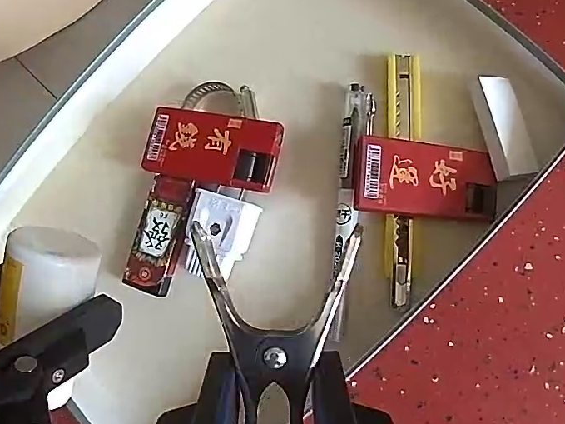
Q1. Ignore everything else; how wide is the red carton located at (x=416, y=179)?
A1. Maybe 0.033 meters.

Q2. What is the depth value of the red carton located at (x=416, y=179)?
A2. Roughly 0.221 meters.

